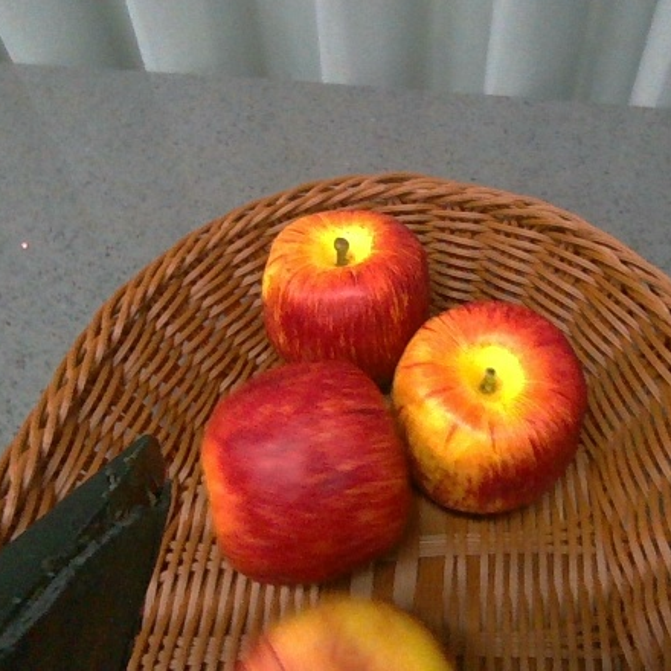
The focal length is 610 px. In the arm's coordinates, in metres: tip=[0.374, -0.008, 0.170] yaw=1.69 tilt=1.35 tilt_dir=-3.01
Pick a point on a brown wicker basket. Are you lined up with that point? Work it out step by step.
Brown wicker basket: at (587, 578)
Spot straight below the gripper: (403, 633)
Gap right in the image ≈ 0.067 m
Gap up in the image ≈ 0.033 m
Image right, in the arm's axes = (cos(yaw), sin(yaw)) = (cos(1.69), sin(1.69)) = (-0.119, 0.993)
Image up, in the arm's axes = (-sin(yaw), cos(yaw)) = (-0.993, -0.119)
Move = gap right × image right + gap up × image up = 0.067 × (-0.119, 0.993) + 0.033 × (-0.993, -0.119) = (-0.041, 0.063) m
Goal = tip + move = (0.374, -0.008) + (-0.041, 0.063) = (0.333, 0.055) m
Distance to move = √((-0.041)² + 0.063²) = 0.075 m
Lined up (within 0.02 m)? 0.075 ≥ 0.02, so no
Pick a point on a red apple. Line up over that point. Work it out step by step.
Red apple: at (488, 388)
Spot straight below the gripper: (403, 633)
Gap right in the image ≈ 0.031 m
Gap up in the image ≈ 0.069 m
Image right, in the arm's axes = (cos(yaw), sin(yaw)) = (cos(1.69), sin(1.69)) = (-0.119, 0.993)
Image up, in the arm's axes = (-sin(yaw), cos(yaw)) = (-0.993, -0.119)
Move = gap right × image right + gap up × image up = 0.031 × (-0.119, 0.993) + 0.069 × (-0.993, -0.119) = (-0.072, 0.023) m
Goal = tip + move = (0.374, -0.008) + (-0.072, 0.023) = (0.302, 0.015) m
Distance to move = √((-0.072)² + 0.023²) = 0.076 m
Already lined up (within 0.02 m)? 0.076 ≥ 0.02, so no
